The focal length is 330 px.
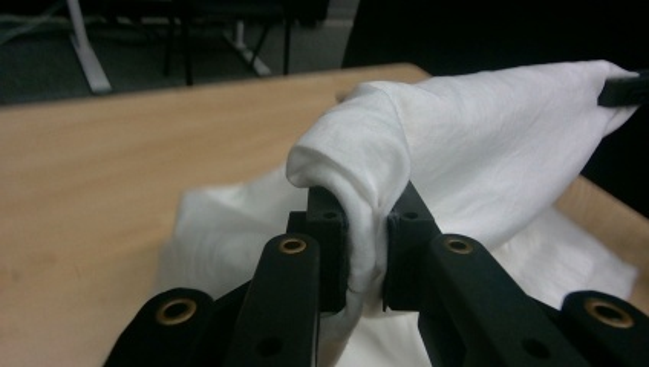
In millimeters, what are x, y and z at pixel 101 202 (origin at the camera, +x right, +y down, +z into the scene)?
(-188, 16, 279)

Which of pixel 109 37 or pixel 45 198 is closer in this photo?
pixel 45 198

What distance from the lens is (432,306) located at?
72mm

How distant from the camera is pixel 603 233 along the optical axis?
1.372 ft

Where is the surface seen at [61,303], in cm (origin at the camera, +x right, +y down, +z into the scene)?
(-17.3, 7.9, 21.7)

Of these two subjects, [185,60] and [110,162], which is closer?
[110,162]

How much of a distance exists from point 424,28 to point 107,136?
115.7 centimetres

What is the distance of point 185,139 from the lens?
0.361 meters

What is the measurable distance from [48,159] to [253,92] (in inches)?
9.78

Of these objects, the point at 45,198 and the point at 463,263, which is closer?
the point at 463,263

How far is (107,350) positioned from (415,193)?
0.219 metres

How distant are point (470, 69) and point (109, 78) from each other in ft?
4.842

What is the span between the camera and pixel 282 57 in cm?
198.1

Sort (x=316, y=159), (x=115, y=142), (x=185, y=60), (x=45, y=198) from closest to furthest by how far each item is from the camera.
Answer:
(x=316, y=159) → (x=45, y=198) → (x=115, y=142) → (x=185, y=60)

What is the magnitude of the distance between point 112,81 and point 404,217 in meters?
1.718

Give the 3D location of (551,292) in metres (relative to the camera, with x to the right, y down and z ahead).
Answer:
(0.223, 0.107, 0.323)

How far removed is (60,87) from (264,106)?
1.370 meters

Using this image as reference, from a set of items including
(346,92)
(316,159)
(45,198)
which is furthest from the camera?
(346,92)

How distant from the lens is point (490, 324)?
2.00 inches

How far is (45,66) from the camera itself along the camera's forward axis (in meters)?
1.416

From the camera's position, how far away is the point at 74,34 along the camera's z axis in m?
1.618

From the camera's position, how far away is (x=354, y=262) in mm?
85

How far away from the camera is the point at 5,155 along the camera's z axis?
29.0 centimetres
